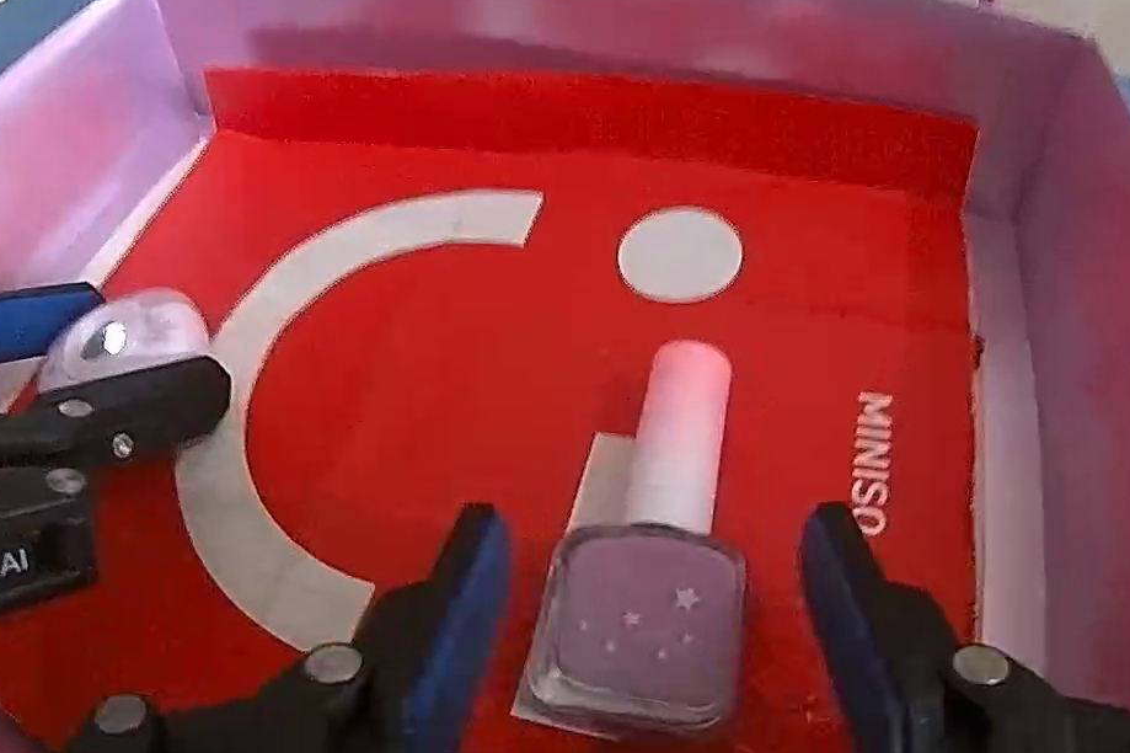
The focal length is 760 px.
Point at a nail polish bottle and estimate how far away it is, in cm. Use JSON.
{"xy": [646, 621], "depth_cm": 11.7}
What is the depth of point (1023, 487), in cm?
15.3
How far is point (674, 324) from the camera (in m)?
0.186
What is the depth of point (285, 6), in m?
0.213
